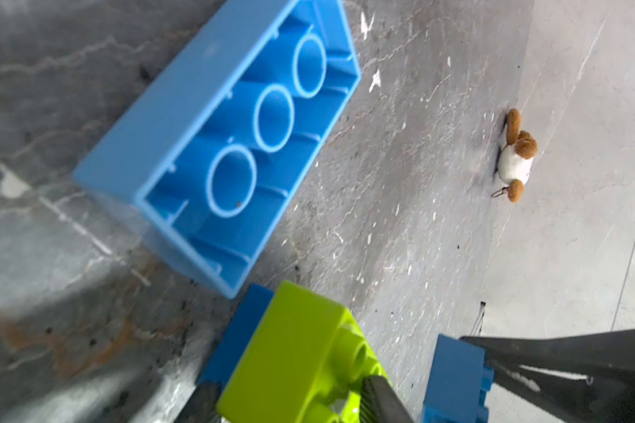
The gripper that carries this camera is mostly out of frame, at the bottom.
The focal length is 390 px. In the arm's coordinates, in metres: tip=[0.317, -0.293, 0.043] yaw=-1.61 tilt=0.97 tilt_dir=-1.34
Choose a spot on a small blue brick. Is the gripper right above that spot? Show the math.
Small blue brick: at (225, 358)
Going straight down, the gripper lands at: (291, 405)
Error right in the picture: about 0.001 m
Error up in the picture: about 0.003 m
Picture right, in the arm's axes = (cos(yaw), sin(yaw)) = (cos(-1.61), sin(-1.61)) = (-0.039, -0.999)
Picture up, in the arm's axes = (-sin(yaw), cos(yaw)) = (0.999, -0.039)
Move = error right * picture right + error up * picture up = 0.001 * (-0.039, -0.999) + 0.003 * (0.999, -0.039) = (0.003, -0.001) m
Goal = tip + move = (0.317, -0.293) + (0.003, -0.001) = (0.320, -0.294) m
Length of the move = sqrt(0.003^2 + (-0.001)^2) = 0.003 m
Lined up (within 0.02 m)? 0.003 < 0.02, so yes
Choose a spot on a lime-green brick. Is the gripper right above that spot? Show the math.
Lime-green brick: at (306, 363)
Going straight down, the gripper lands at: (291, 405)
Error right in the picture: about 0.002 m
Error up in the picture: about 0.011 m
Picture right, in the arm's axes = (cos(yaw), sin(yaw)) = (cos(-1.61), sin(-1.61)) = (-0.039, -0.999)
Picture up, in the arm's axes = (-sin(yaw), cos(yaw)) = (0.999, -0.039)
Move = error right * picture right + error up * picture up = 0.002 * (-0.039, -0.999) + 0.011 * (0.999, -0.039) = (0.011, -0.002) m
Goal = tip + move = (0.317, -0.293) + (0.011, -0.002) = (0.328, -0.295) m
Length of the move = sqrt(0.011^2 + (-0.002)^2) = 0.011 m
Lined up (within 0.02 m)? 0.011 < 0.02, so yes
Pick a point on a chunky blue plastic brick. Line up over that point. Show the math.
Chunky blue plastic brick: at (252, 133)
Going straight down, the gripper lands at: (291, 405)
Error right in the picture: about -0.010 m
Error up in the picture: about 0.064 m
Picture right, in the arm's axes = (cos(yaw), sin(yaw)) = (cos(-1.61), sin(-1.61)) = (-0.039, -0.999)
Picture up, in the arm's axes = (-sin(yaw), cos(yaw)) = (0.999, -0.039)
Move = error right * picture right + error up * picture up = -0.010 * (-0.039, -0.999) + 0.064 * (0.999, -0.039) = (0.064, 0.007) m
Goal = tip + move = (0.317, -0.293) + (0.064, 0.007) = (0.381, -0.286) m
Length of the move = sqrt(0.064^2 + 0.007^2) = 0.064 m
Already lined up (within 0.02 m)? 0.064 >= 0.02, so no
